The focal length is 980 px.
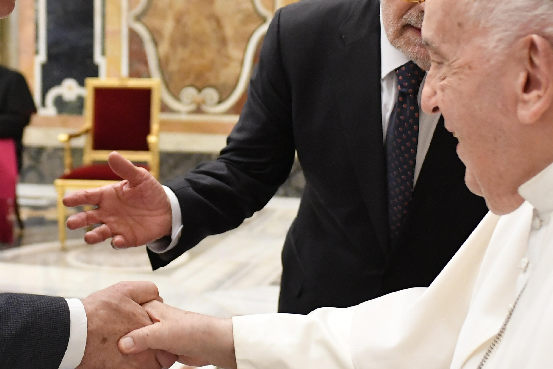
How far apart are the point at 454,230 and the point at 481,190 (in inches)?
24.3

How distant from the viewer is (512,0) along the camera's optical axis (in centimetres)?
134

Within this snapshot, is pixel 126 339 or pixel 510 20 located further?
pixel 126 339

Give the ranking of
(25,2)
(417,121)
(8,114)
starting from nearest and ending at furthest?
(417,121)
(8,114)
(25,2)

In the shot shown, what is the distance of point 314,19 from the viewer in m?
2.30

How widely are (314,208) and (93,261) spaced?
4.60 m

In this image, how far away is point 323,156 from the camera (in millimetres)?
2249

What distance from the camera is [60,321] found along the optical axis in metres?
1.65

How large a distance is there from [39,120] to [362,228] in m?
7.47

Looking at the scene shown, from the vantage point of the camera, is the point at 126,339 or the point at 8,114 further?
the point at 8,114

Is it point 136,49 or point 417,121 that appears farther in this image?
point 136,49

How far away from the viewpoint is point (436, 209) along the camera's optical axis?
2117mm

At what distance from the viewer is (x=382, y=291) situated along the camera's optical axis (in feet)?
7.08

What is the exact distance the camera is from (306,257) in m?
2.28

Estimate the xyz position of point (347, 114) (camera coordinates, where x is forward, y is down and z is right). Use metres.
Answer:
(2.20, -0.16, 0.16)

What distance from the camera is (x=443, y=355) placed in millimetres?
1822

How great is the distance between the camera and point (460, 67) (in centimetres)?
139

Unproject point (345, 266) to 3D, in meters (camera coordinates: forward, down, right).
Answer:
(2.21, 0.18, 0.15)

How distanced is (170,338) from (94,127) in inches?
244

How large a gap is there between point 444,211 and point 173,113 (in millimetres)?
7039

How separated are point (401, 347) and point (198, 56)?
23.8 ft

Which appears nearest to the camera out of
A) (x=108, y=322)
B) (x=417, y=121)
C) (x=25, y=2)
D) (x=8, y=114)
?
(x=108, y=322)

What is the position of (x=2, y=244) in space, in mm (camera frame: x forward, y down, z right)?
(7167, 442, -2023)
